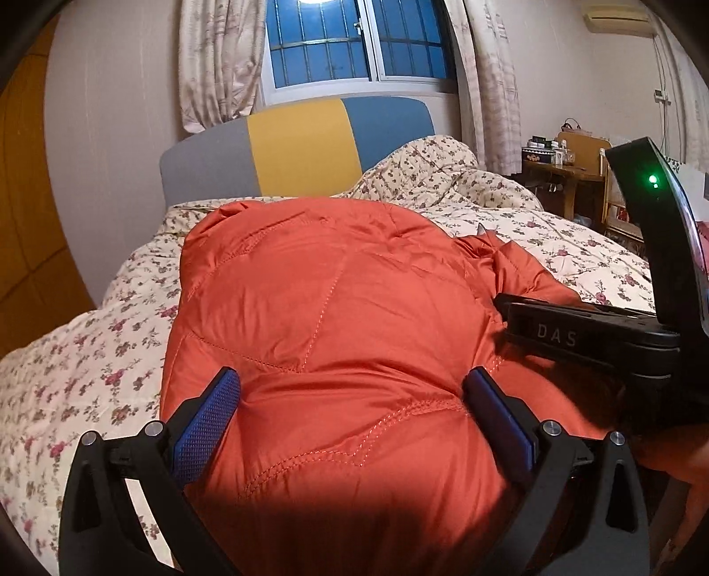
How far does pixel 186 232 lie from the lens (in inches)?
32.66

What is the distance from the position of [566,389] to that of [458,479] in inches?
3.06

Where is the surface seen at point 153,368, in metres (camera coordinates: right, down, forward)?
(-0.209, 0.074, 0.220)

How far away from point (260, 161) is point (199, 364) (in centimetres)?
95.4

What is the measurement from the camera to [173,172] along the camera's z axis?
2.621 feet

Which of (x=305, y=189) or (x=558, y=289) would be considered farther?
(x=305, y=189)

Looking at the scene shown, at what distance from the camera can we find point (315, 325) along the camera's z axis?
0.359ft

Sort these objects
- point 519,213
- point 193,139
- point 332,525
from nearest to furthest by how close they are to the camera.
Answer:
point 332,525, point 519,213, point 193,139

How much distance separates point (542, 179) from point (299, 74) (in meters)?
1.531

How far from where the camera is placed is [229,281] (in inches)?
5.37

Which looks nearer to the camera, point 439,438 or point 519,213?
point 439,438

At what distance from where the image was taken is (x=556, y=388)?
0.098 meters

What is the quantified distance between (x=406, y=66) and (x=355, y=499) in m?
1.852

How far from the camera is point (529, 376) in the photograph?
10.8 centimetres

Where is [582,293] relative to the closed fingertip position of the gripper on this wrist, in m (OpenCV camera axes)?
(0.261, -0.038, 0.103)

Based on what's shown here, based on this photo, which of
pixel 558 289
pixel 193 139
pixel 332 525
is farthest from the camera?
pixel 193 139

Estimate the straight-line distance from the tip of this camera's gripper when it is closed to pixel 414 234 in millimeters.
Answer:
100

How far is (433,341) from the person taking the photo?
0.356 ft

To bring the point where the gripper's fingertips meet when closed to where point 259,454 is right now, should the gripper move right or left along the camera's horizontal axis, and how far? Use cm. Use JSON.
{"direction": "left", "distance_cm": 3.2}

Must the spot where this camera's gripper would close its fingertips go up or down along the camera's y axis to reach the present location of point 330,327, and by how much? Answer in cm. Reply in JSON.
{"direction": "up", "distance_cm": 2.3}

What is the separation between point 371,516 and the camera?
62mm

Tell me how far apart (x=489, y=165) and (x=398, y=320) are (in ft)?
4.844

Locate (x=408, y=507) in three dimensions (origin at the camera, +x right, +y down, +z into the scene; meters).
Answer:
(0.016, 0.062, 0.062)

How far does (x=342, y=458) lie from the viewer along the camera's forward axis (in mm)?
74

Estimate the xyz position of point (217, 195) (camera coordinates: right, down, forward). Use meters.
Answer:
(-0.499, -0.370, 0.859)

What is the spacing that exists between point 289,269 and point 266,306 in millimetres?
24

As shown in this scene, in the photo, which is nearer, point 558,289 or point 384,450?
point 384,450
